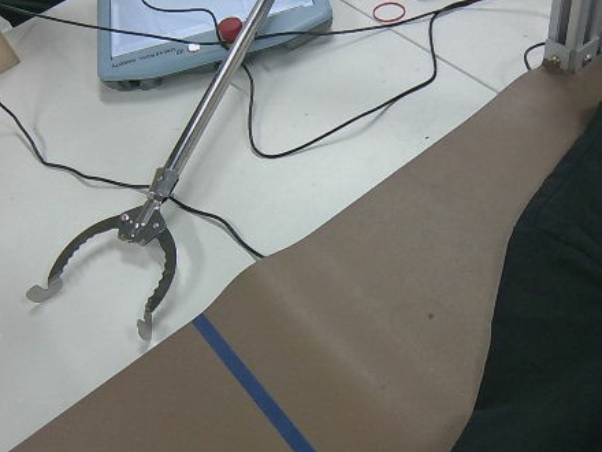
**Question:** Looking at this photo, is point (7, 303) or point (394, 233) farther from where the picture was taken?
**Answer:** Point (7, 303)

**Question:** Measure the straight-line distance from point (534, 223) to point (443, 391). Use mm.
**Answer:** Approximately 140 mm

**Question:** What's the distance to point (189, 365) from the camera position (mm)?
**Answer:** Approximately 437 mm

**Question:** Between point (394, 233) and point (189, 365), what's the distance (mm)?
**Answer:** Approximately 174 mm

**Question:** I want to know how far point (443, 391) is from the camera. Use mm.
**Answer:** Approximately 390 mm

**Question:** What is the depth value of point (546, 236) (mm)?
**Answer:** Approximately 435 mm

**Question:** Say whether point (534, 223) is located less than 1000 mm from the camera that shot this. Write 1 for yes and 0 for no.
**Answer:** 1

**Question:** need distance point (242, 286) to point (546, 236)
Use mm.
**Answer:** Approximately 220 mm

